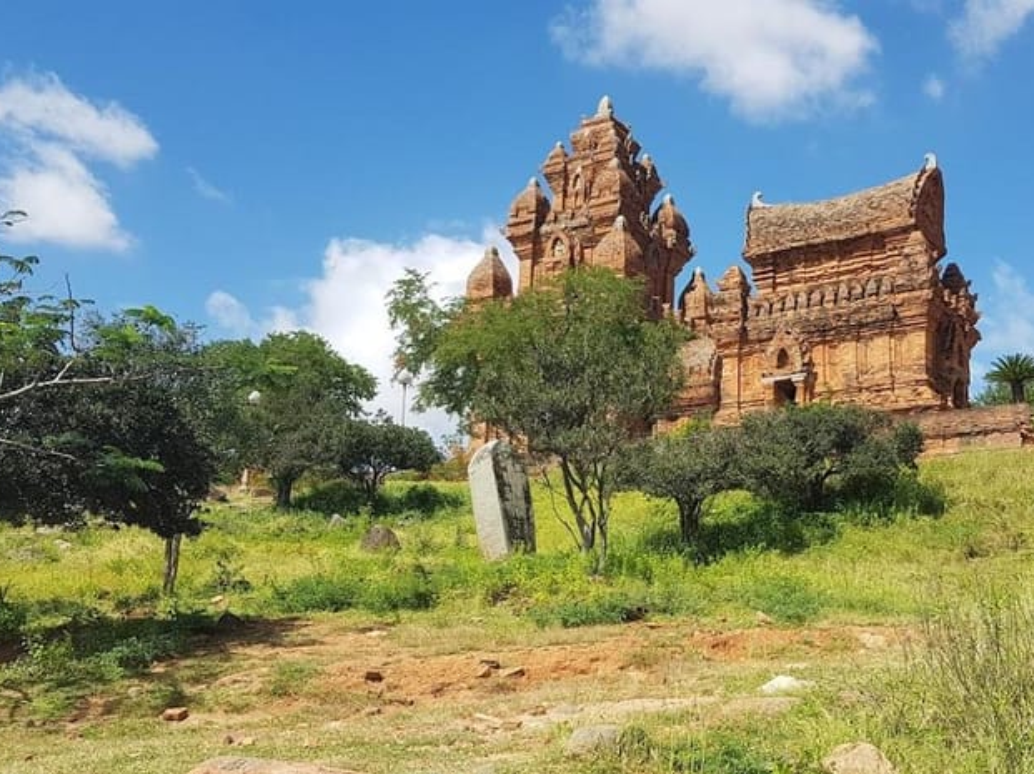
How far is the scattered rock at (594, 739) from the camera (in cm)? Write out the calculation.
Opposite edges: (566, 742), (621, 736)
Actual span ~ 31.2 cm
Apparent span = sqrt((621 - 566)**2 + (742 - 736)**2) = 55 px
Focal length ~ 1090 px
Distance from the camera = focal length * actual span / apparent span = 1090 * 31.2 / 55 = 618.3 cm
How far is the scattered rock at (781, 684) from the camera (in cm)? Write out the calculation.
Opposite edges: (759, 688), (809, 683)
Actual span ~ 38.1 cm
Apparent span = sqrt((809 - 759)**2 + (688 - 683)**2) = 50 px
Distance from the camera = focal length * actual span / apparent span = 1090 * 38.1 / 50 = 830.6 cm
